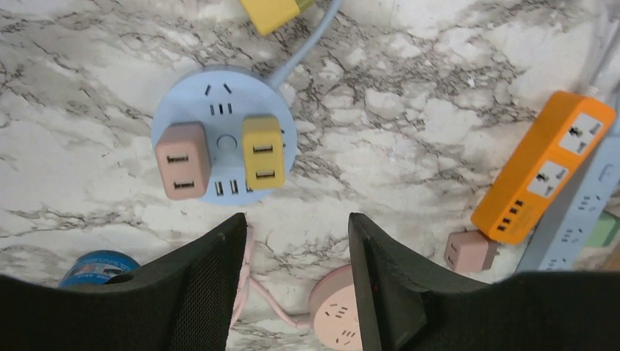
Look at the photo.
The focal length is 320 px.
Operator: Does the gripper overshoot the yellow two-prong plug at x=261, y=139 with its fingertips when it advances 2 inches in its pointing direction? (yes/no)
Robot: No
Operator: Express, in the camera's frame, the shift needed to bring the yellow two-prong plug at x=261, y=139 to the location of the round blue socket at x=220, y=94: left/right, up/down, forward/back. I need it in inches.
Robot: Left by 1.3 inches, up by 1.4 inches, forward by 1.0 inches
